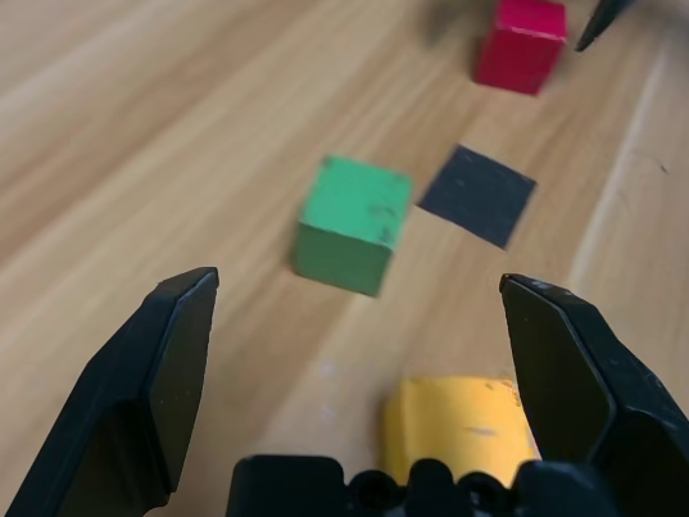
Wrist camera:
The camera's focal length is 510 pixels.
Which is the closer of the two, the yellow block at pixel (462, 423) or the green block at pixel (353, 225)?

the yellow block

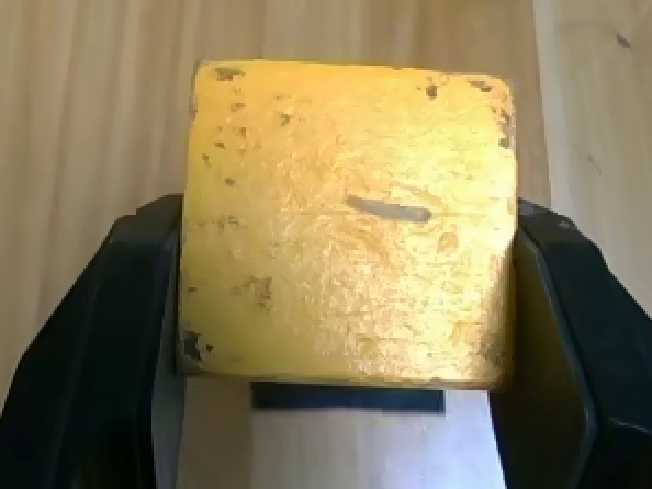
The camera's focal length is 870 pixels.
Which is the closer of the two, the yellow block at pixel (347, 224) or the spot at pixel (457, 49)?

the yellow block at pixel (347, 224)

